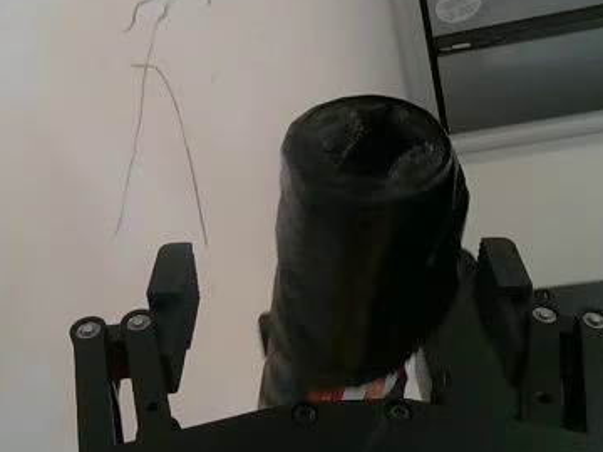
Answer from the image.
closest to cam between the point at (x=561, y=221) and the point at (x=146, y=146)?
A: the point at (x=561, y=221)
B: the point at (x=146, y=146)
B
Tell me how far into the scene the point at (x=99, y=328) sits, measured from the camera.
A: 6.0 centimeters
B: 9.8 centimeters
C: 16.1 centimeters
C
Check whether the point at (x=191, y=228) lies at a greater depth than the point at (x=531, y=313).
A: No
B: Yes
B
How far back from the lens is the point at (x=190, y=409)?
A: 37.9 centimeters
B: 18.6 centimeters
A
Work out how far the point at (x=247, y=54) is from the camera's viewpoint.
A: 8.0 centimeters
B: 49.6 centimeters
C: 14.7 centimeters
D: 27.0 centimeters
B
